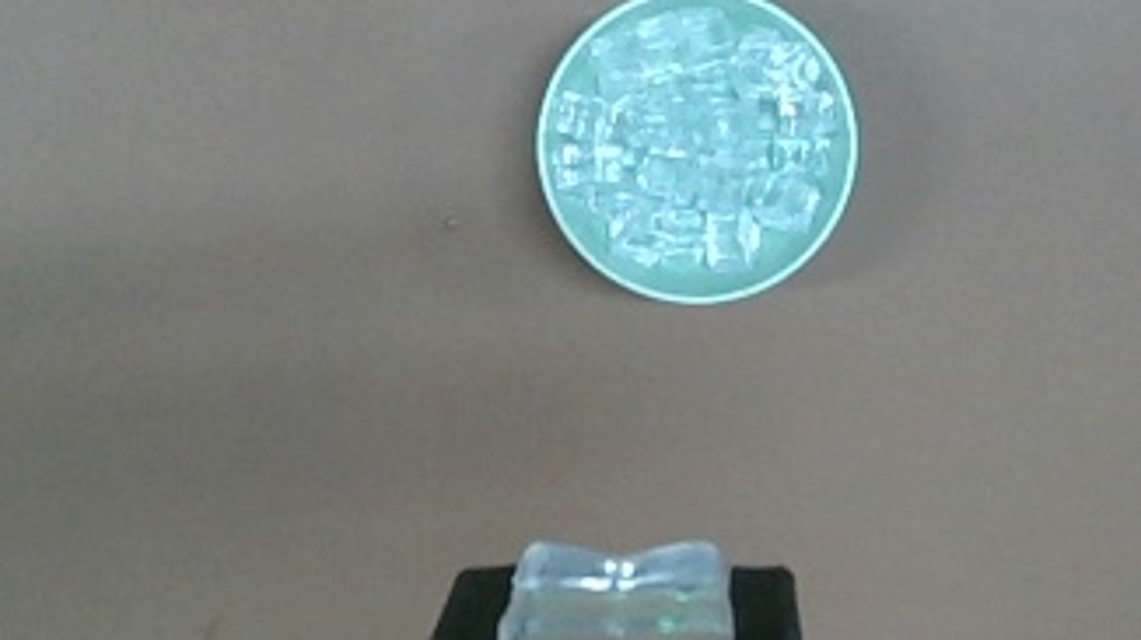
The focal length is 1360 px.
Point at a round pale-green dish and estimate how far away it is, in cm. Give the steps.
Pixel: (698, 145)
Endpoints: (537, 145), (859, 145)
Apparent size = 859 − 537 = 322 px
Real size ≈ 13.5 cm
Distance = focal length × real size ÷ apparent size = 1360 × 13.5 ÷ 322 = 57.0 cm
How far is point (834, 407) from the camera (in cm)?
63.2
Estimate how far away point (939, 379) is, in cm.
63.1
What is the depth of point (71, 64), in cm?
61.0
